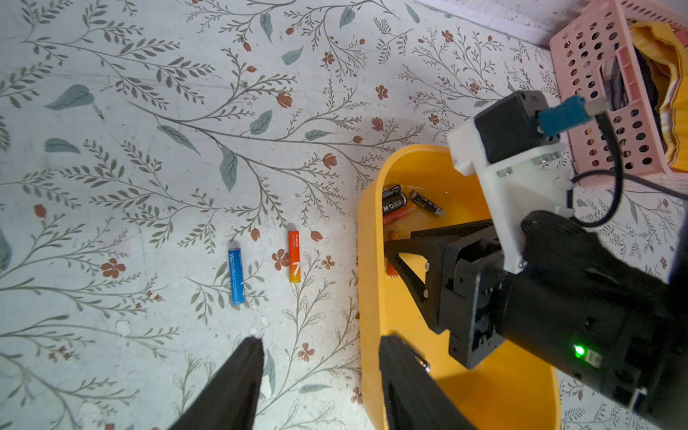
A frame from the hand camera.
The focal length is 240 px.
### What is the depth gap between the gripper fingertips and the blue battery seen at (237,277), along the approach direction only? Measure in centimetres. Return JSON.
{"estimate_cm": 9.2}

### How far does the batteries sit to either side of the jaws? Measure in centimetres. Return JSON. Count left as positive.
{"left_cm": -6.8}

### Would the tool's pointing direction hit within 4 cm of the orange-and-yellow battery seen at (294,257)? Return JSON.
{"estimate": false}

### what's the forward distance to the orange-and-yellow battery seen at (294,257) from the fingertips along the gripper's axis
Measure in centimetres. Return JSON.
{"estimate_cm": 11.2}

### How far in the gripper's pointing direction does the batteries lie beyond the fingertips? Measure in centimetres. Return JSON.
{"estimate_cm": 16.5}

